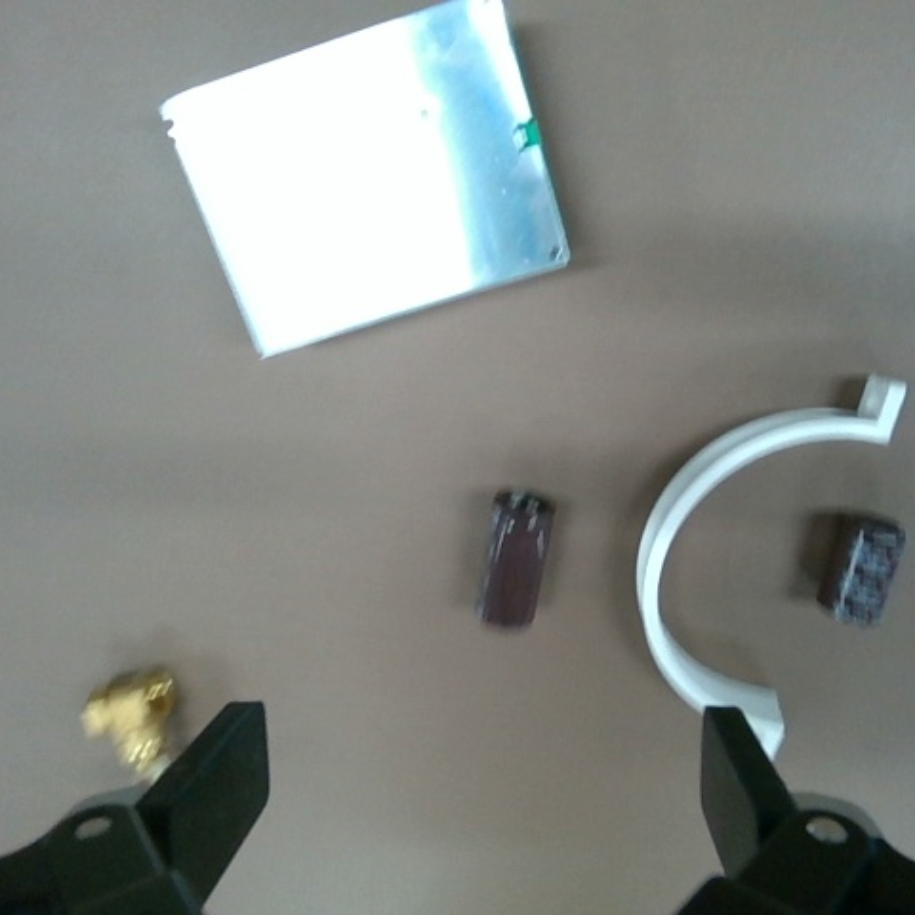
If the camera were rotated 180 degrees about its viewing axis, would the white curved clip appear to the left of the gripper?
Yes
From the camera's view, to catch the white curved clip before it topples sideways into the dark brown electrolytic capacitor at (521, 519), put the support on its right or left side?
Left
